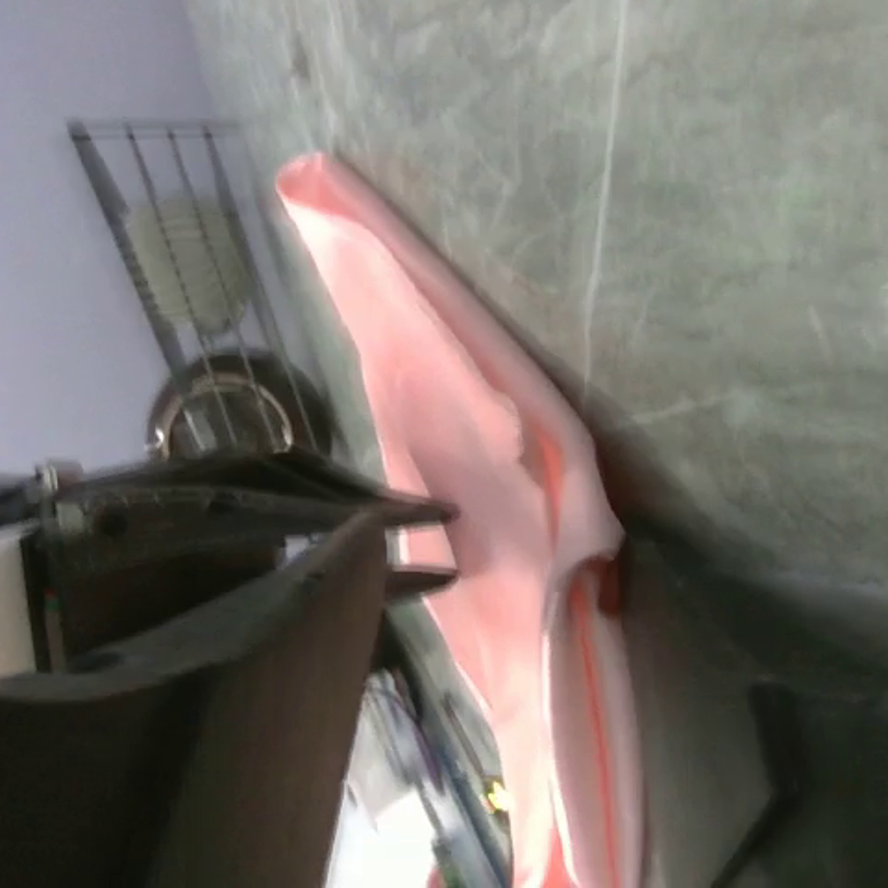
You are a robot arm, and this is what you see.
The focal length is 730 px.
Prompt: Fingertips to the pink napkin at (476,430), what's the distance? Report lengths in centimeters. A rough figure will do.
Response: 6 centimetres

